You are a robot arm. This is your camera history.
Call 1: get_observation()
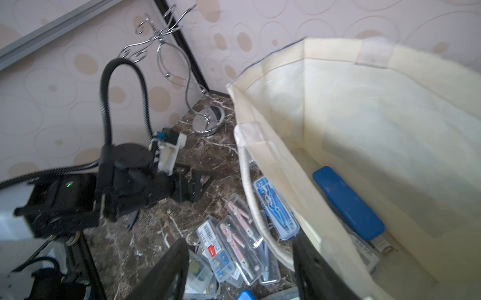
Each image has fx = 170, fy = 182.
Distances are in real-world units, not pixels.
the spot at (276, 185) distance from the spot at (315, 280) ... 11 centimetres
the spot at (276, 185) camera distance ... 17 centimetres
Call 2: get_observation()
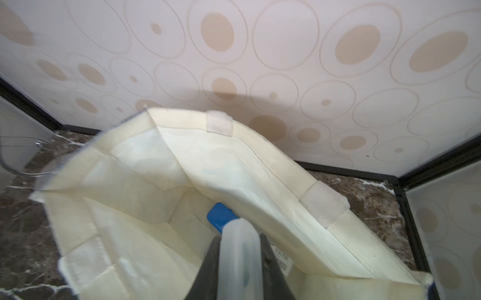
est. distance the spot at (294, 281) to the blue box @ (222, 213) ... 20 centimetres
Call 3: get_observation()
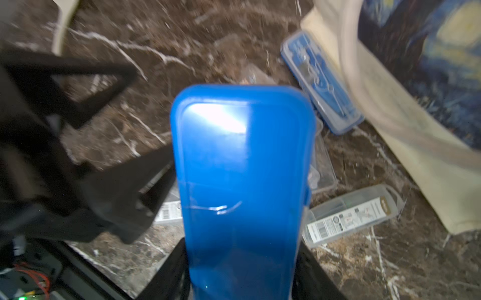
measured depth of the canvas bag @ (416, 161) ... 23 centimetres
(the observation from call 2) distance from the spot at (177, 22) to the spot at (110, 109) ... 38 centimetres
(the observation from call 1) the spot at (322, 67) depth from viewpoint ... 28 centimetres
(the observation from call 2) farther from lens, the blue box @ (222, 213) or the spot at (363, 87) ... the blue box @ (222, 213)
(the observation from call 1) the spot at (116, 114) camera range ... 63 centimetres
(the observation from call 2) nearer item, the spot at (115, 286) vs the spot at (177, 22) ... the spot at (115, 286)
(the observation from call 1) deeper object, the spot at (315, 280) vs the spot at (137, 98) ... the spot at (137, 98)
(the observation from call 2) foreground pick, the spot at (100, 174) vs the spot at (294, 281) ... the spot at (100, 174)
